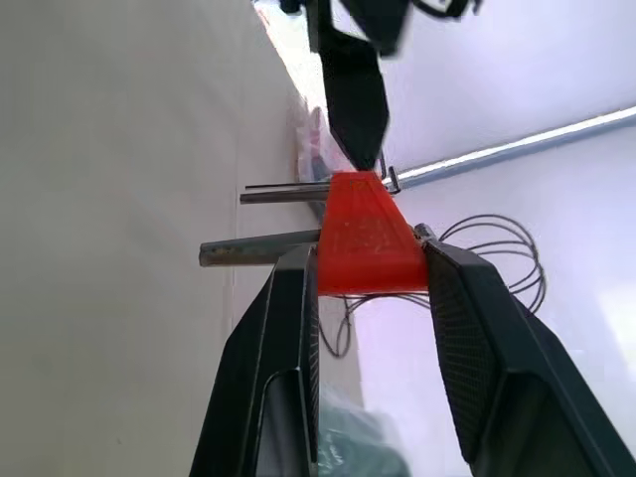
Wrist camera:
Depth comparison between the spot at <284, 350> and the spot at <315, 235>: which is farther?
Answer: spot at <315, 235>
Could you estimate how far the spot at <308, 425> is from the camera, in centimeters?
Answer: 6.4
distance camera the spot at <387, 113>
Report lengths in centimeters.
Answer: 16.8
